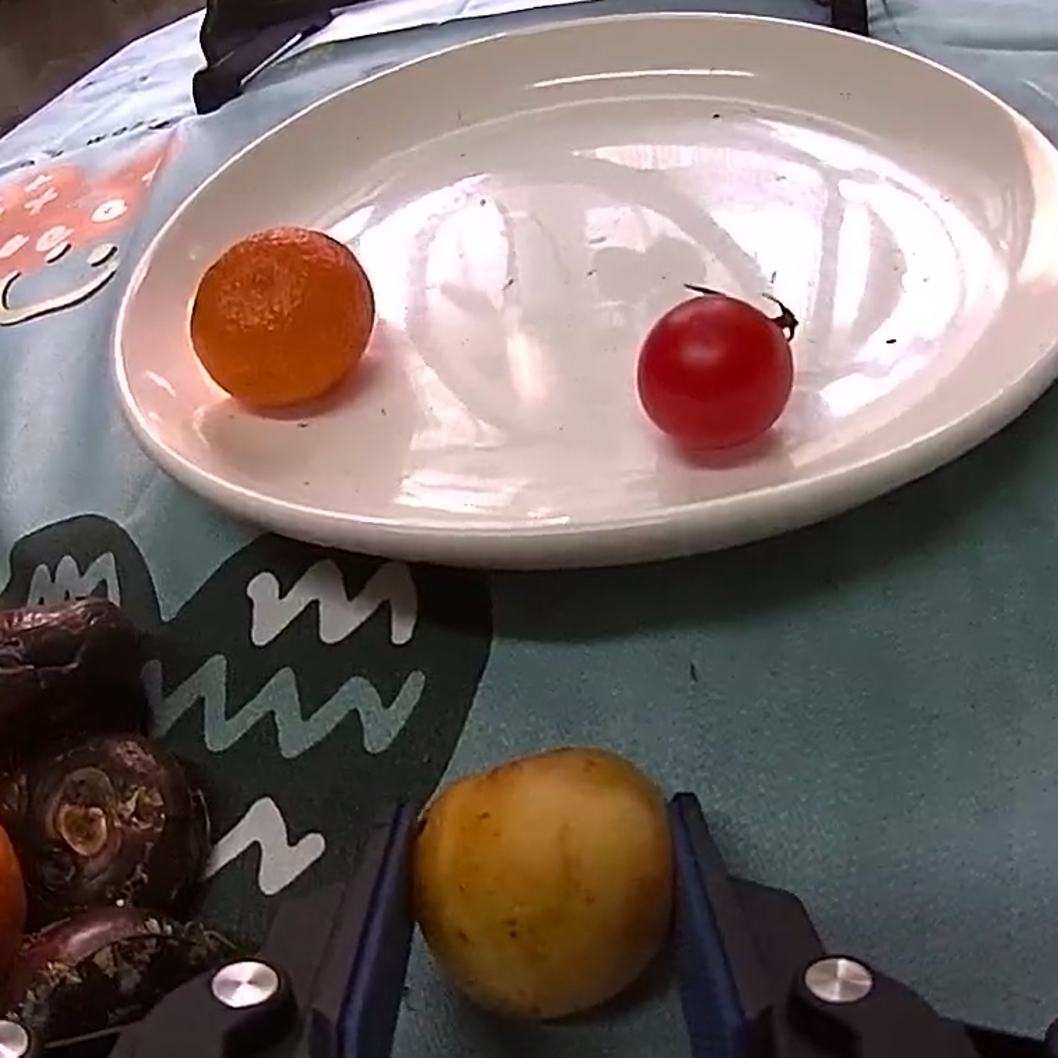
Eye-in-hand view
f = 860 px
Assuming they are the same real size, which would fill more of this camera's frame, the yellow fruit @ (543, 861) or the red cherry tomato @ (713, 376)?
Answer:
the yellow fruit
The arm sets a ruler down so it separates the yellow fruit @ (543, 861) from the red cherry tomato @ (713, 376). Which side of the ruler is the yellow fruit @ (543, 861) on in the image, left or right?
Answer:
left
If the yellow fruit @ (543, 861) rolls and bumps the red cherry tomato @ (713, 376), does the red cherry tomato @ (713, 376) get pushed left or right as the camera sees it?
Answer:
right
